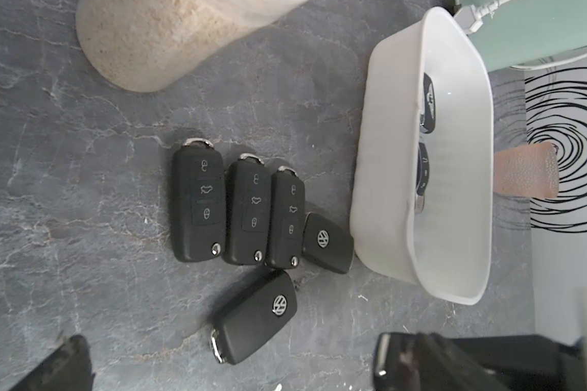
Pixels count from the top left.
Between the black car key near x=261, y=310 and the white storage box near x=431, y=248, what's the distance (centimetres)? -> They're about 25.3 centimetres apart.
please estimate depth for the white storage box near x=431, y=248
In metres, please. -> 0.385 metres or so.
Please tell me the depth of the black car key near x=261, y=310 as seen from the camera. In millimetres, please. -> The camera is 224 millimetres from the black car key near x=261, y=310.
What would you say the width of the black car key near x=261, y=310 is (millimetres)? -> That'd be about 36 millimetres.
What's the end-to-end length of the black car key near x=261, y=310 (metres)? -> It measures roughly 0.067 metres.
